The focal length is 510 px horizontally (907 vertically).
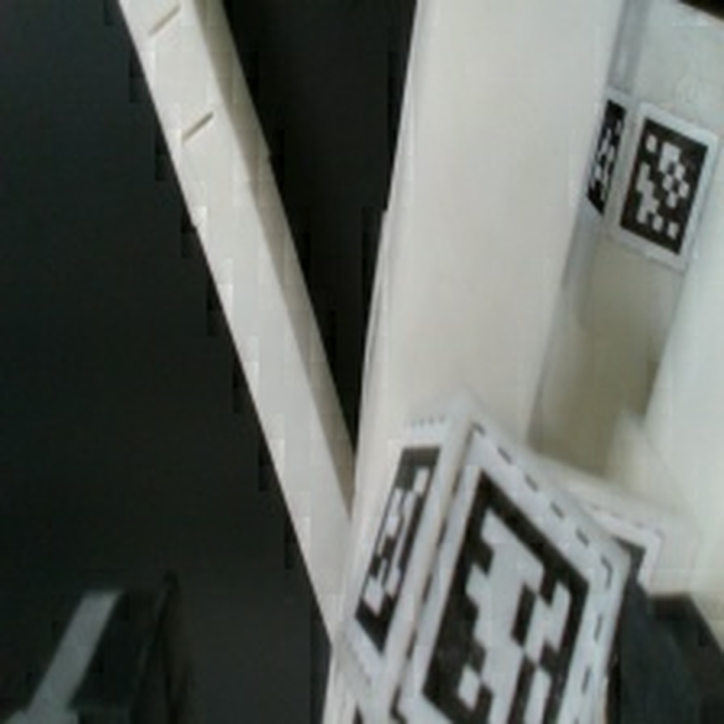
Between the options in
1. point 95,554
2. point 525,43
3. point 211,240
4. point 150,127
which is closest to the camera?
point 525,43

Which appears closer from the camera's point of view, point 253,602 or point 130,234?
point 130,234

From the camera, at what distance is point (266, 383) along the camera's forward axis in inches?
6.78

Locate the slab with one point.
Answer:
(486, 260)

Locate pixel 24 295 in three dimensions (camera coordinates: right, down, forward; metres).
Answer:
(-0.135, -0.013, 0.201)

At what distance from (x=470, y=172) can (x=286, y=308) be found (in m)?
0.089

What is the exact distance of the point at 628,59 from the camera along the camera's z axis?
5.52 inches

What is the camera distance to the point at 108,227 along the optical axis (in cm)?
19.4

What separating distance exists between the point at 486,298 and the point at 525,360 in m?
0.010

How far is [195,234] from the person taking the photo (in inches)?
7.62

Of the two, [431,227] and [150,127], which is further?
[150,127]

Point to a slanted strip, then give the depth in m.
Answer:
[244, 292], 0.166 m

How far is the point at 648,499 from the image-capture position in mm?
100

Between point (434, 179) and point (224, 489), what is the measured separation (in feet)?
0.495

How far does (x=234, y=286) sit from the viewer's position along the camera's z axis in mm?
166

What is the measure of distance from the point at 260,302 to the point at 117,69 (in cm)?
7.4

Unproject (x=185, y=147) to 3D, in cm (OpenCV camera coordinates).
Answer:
(-5.6, -3.6, 15.7)

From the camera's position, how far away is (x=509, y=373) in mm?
98

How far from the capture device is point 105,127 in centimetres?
18.7
